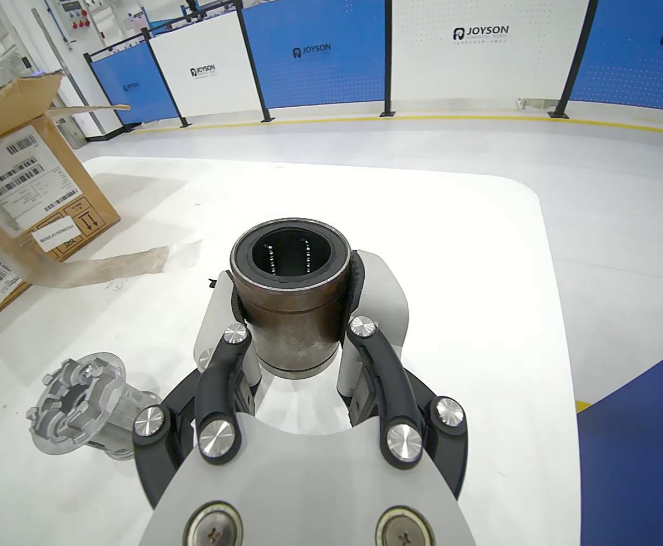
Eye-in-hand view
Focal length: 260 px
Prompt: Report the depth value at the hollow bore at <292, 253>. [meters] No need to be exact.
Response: That's 0.12 meters.

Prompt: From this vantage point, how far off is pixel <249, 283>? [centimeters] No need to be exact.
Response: It's roughly 9 centimeters from the lens.

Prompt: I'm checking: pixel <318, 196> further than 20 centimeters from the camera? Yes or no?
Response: yes

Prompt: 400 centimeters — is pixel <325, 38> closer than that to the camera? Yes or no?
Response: yes

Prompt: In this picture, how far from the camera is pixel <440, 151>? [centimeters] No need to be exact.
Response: Its depth is about 190 centimeters.

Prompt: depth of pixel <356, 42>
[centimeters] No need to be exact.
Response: It's about 226 centimeters away.

